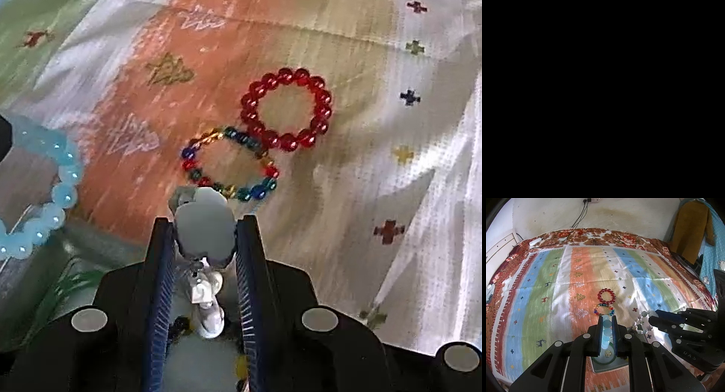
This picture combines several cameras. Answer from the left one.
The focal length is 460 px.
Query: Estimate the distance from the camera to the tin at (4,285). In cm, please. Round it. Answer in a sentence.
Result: The tin at (4,285) sits about 22 cm away.
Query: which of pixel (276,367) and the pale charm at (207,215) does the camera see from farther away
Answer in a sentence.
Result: It would be the pale charm at (207,215).
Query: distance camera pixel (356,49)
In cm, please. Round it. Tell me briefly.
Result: Close to 36 cm.
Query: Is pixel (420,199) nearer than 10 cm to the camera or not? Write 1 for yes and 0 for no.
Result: 0
